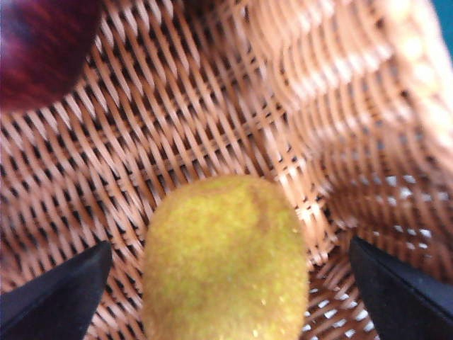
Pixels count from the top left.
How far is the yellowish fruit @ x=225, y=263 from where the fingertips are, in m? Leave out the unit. 0.026
